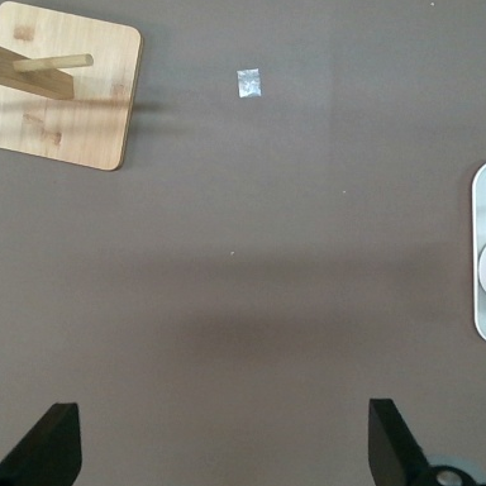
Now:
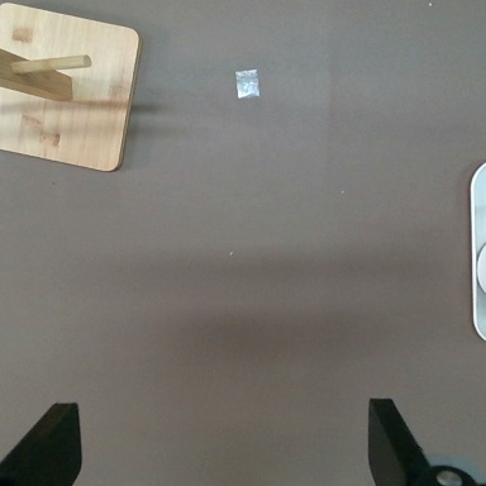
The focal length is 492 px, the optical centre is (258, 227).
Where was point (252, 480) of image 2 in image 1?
[253, 479]
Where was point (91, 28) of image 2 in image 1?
[93, 27]
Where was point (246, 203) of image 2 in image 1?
[247, 202]
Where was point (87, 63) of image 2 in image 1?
[89, 62]
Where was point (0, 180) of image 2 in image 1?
[1, 179]
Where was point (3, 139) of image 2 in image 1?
[4, 138]
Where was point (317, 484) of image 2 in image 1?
[317, 483]
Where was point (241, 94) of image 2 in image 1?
[242, 93]
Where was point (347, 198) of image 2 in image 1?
[348, 197]
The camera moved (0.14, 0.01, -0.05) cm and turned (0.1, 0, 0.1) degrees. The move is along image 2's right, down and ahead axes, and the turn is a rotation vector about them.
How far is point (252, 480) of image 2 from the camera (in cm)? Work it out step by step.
Match in image 1: (253, 479)
Lens distortion: small
Corrected for the turn = (253, 479) rotated by (-0.1, 0, -0.1) degrees = (253, 480)
Shift in x = 253 - 252 = 1 px, too small to triangulate
Depth by eye ~ 60.0 cm
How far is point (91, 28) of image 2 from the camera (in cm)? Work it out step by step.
Match in image 1: (93, 27)
Lens distortion: small
Corrected for the turn = (93, 27) rotated by (-0.1, 0, -0.1) degrees = (93, 28)
Shift in x = 93 - 91 = 2 px, too small to triangulate
Depth by eye ~ 52.9 cm
